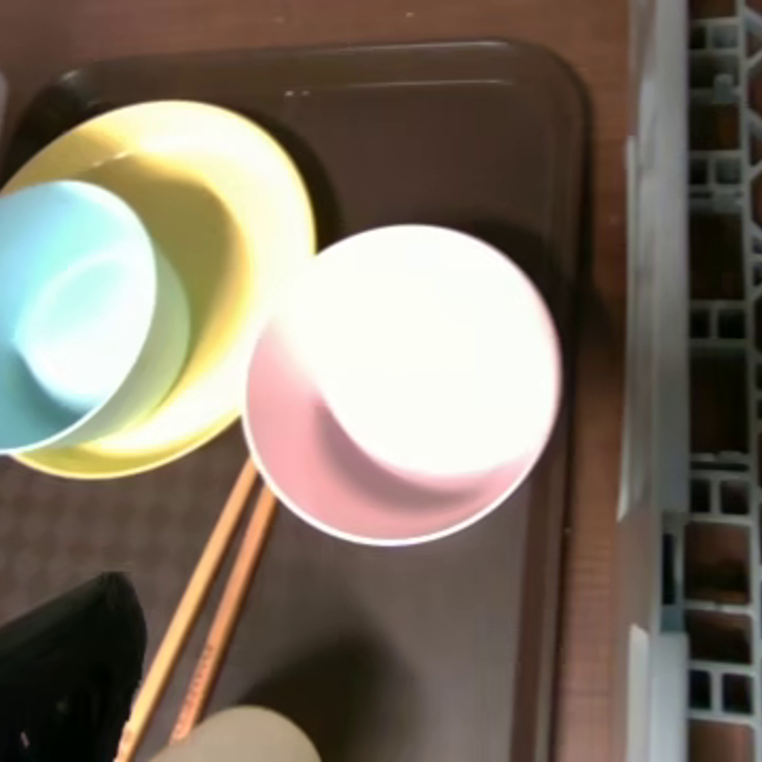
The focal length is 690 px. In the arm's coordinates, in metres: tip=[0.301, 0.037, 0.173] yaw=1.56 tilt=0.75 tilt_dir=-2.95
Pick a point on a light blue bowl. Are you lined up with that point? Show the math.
Light blue bowl: at (43, 350)
Going straight down, the gripper lands at: (551, 605)
Error right in the image ≈ -0.239 m
Error up in the image ≈ 0.113 m
Image right, in the arm's axes = (cos(yaw), sin(yaw)) = (cos(1.56), sin(1.56)) = (0.011, 1.000)
Image up, in the arm's axes = (-sin(yaw), cos(yaw)) = (-1.000, 0.011)
Move = error right · image right + error up · image up = -0.239 · (0.011, 1.000) + 0.113 · (-1.000, 0.011) = (-0.116, -0.238) m
Target = tip + move = (0.301, 0.037) + (-0.116, -0.238) = (0.185, -0.201) m
Length of the move = √((-0.116)² + (-0.238)²) = 0.265 m
Lined up (within 0.02 m)? 0.265 ≥ 0.02, so no
